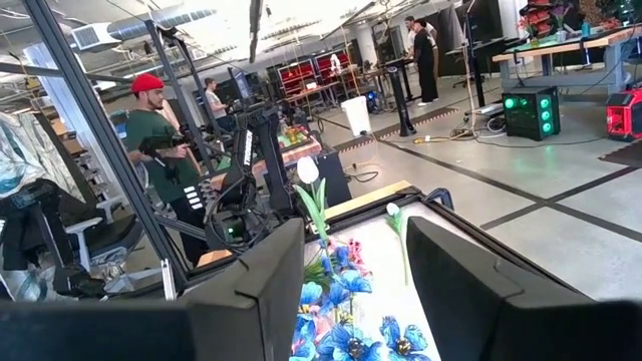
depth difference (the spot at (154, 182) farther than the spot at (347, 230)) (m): 1.33
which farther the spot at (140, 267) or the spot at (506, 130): spot at (506, 130)
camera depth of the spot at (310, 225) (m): 0.96
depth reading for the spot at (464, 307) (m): 0.07
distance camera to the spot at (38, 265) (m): 2.56
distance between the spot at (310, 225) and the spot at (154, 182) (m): 1.74
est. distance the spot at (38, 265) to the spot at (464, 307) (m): 3.42
